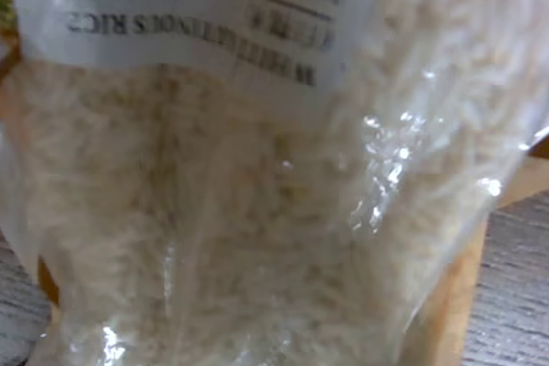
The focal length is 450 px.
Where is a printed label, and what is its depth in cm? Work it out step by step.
Location: (270, 42)
Edges: (32, 58), (348, 58)
Apparent span = 348 - 32 = 316 px
Actual span: about 5.1 cm
Depth = focal length * actual span / apparent span = 450 * 5.1 / 316 = 7.3 cm
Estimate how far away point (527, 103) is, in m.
0.076
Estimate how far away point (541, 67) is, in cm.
7.4
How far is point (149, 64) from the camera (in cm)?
7.4
